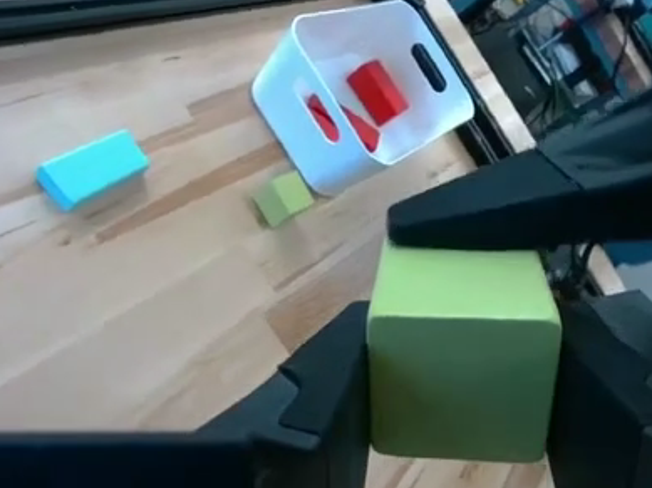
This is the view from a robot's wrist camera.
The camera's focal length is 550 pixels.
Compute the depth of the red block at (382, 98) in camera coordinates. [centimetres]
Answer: The depth is 54.6cm.
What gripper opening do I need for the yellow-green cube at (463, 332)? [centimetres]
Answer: Maybe 2.9cm.
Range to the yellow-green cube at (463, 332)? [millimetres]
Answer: I'd estimate 82mm.
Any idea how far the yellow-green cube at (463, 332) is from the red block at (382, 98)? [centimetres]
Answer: My estimate is 48.9cm.
